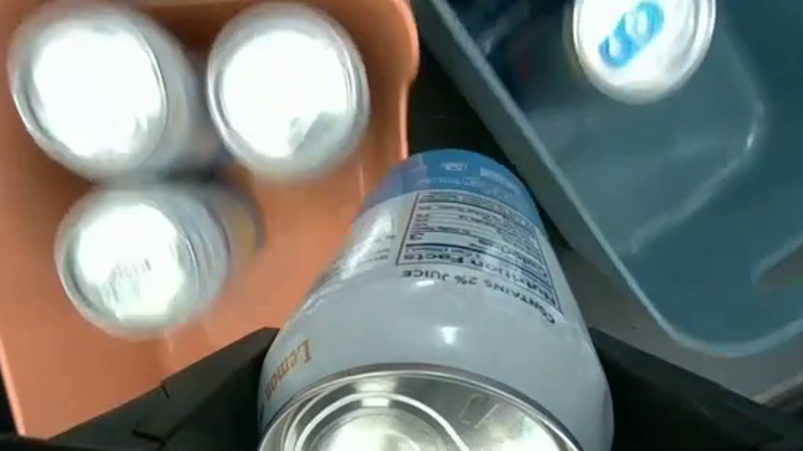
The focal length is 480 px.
<question>What's the z-distance of the held can at [441, 338] from the camera?</question>
<answer>7.0 centimeters</answer>
<question>Which vertical way does the arm shift, in its camera's picture, to aim straight at the held can at [441, 338]?</question>
<answer>up</answer>
